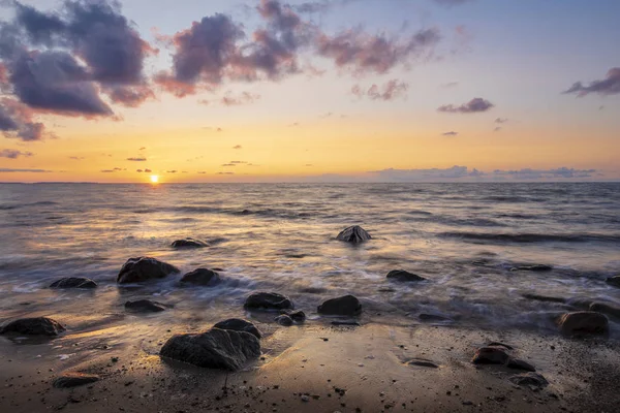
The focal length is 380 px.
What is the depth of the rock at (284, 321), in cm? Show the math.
Edges: (274, 318), (293, 323)
True size ≈ 30.3 cm
Size in the image = √((293 - 274)² + (323 - 318)²) = 20 px
Depth = focal length × true size / size in the image = 380 × 30.3 / 20 = 575.7 cm
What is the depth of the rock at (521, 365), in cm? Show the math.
Edges: (506, 363), (535, 369)
True size ≈ 34.3 cm
Size in the image = √((535 - 506)² + (369 - 363)²) = 30 px
Depth = focal length × true size / size in the image = 380 × 34.3 / 30 = 434.5 cm
